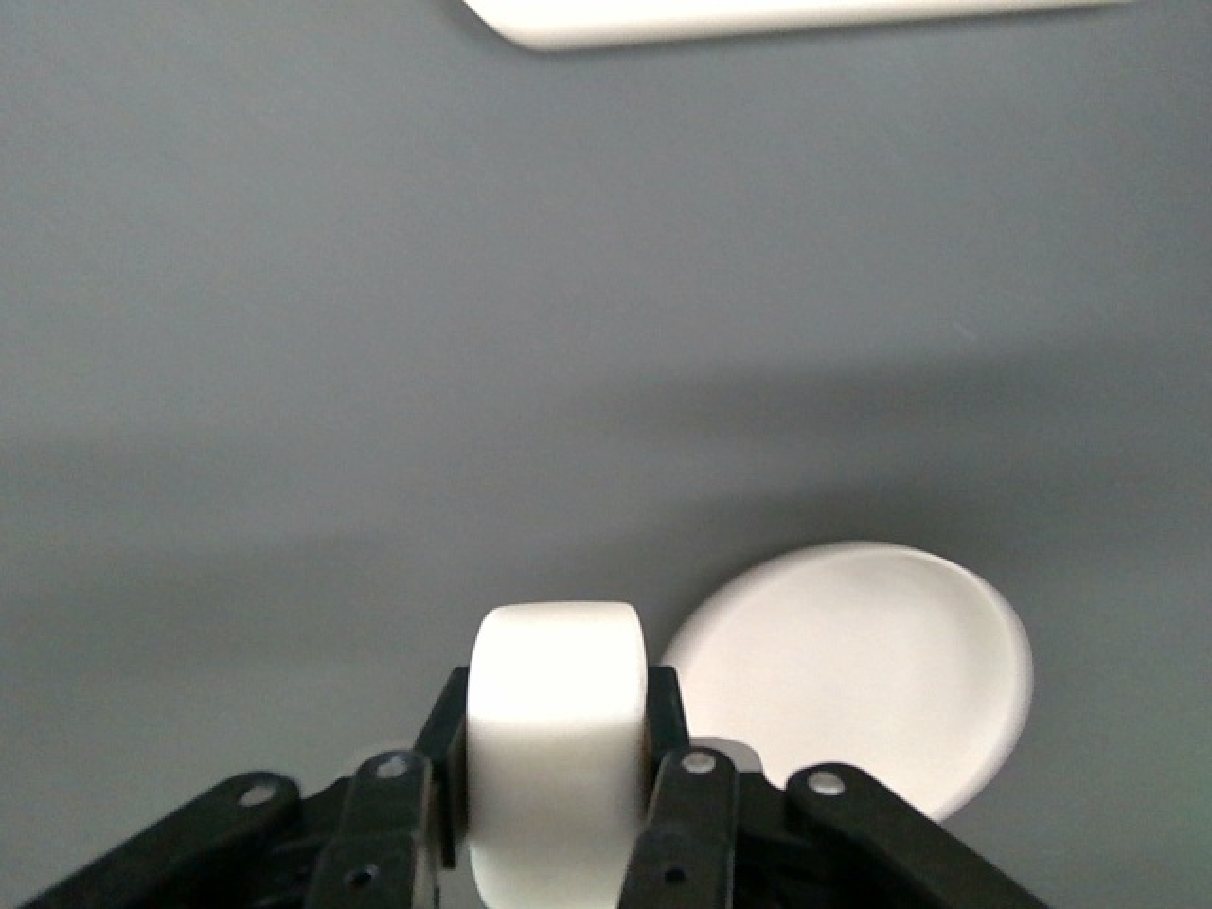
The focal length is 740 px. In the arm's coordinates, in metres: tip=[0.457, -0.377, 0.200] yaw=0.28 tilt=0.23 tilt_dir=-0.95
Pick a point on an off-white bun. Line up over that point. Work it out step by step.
Off-white bun: at (555, 741)
Spot straight below the gripper: (565, 740)
Offset right in the picture ≈ -0.001 m
Offset up in the picture ≈ 0.022 m
Picture right, in the arm's axes = (cos(yaw), sin(yaw)) = (cos(0.28), sin(0.28)) = (0.961, 0.276)
Picture up, in the arm's axes = (-sin(yaw), cos(yaw)) = (-0.276, 0.961)
Move = offset right × picture right + offset up × picture up = -0.001 × (0.961, 0.276) + 0.022 × (-0.276, 0.961) = (-0.007, 0.021) m
New position = tip + move = (0.457, -0.377) + (-0.007, 0.021) = (0.450, -0.356) m
Distance to move = √((-0.007)² + 0.021²) = 0.022 m
Lined up before moving (within 0.02 m)? 0.022 ≥ 0.02, so no
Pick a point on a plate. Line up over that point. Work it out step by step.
Plate: at (873, 675)
Spot straight below the gripper: (565, 740)
Offset right in the picture ≈ 0.176 m
Offset up in the picture ≈ -0.135 m (measured parallel to the ground, though from here the point appears above the landing spot)
Picture right, in the arm's axes = (cos(yaw), sin(yaw)) = (cos(0.28), sin(0.28)) = (0.961, 0.276)
Picture up, in the arm's axes = (-sin(yaw), cos(yaw)) = (-0.276, 0.961)
Move = offset right × picture right + offset up × picture up = 0.176 × (0.961, 0.276) + (-0.135) × (-0.276, 0.961) = (0.206, -0.081) m
New position = tip + move = (0.457, -0.377) + (0.206, -0.081) = (0.663, -0.458) m
Distance to move = √(0.206² + (-0.081)²) = 0.221 m
Lined up before moving (within 0.02 m)? 0.221 ≥ 0.02, so no
